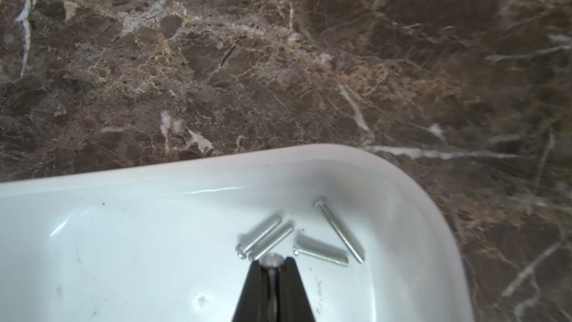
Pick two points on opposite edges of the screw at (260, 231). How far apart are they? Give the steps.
Physical size ≈ 3.6 cm
Endpoints: (237, 255), (277, 214)
Apparent size = √((277 - 237)² + (255 - 214)²) = 57 px
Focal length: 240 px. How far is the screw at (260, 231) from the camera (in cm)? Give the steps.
Depth = focal length · physical size / apparent size = 240 · 3.6 / 57 = 15.2 cm
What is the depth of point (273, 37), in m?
0.168
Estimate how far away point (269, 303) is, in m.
0.078
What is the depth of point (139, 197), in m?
0.167
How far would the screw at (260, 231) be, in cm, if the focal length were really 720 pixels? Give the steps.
Depth = focal length · physical size / apparent size = 720 · 3.6 / 57 = 45.5 cm
